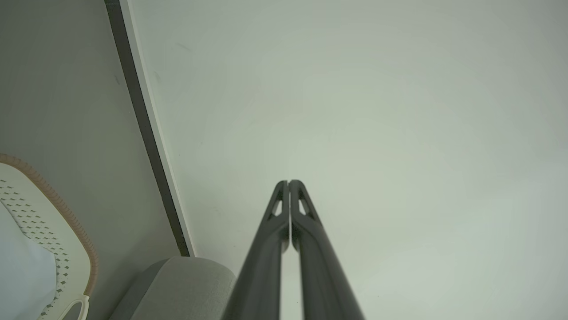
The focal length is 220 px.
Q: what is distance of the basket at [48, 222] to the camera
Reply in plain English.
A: About 12.9 inches.
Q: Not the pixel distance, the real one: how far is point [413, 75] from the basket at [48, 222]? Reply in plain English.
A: Around 33.6 inches, point to point.
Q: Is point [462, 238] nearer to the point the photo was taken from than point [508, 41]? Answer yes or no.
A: No
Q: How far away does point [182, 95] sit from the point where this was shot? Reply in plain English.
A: 24.9 inches from the camera.
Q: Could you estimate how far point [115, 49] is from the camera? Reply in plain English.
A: Maybe 22.4 inches.
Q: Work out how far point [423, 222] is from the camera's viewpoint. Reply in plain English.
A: Its depth is about 32.4 inches.
